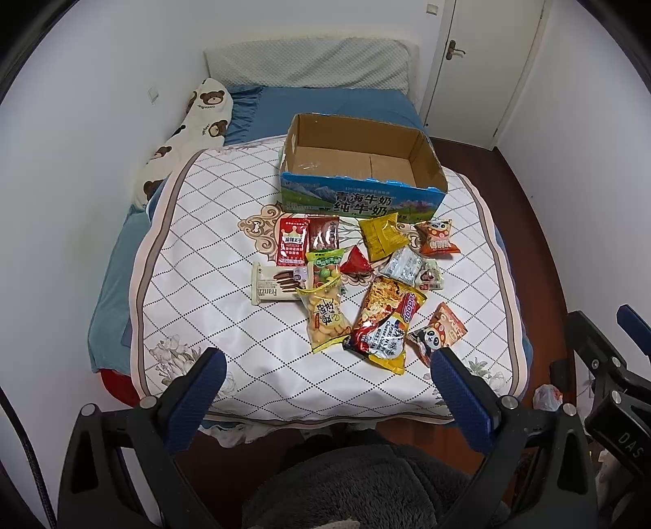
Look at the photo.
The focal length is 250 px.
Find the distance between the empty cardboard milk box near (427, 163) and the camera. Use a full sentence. The empty cardboard milk box near (427, 163) is at a depth of 20.6 inches.
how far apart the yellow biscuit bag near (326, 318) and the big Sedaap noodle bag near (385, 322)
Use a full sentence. Going straight from the yellow biscuit bag near (326, 318) to the big Sedaap noodle bag near (385, 322) covers 3.9 inches.
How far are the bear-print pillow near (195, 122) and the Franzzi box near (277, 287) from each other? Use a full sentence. The real-world distance between the bear-print pillow near (195, 122) and the Franzzi box near (277, 287) is approximately 51.5 inches.
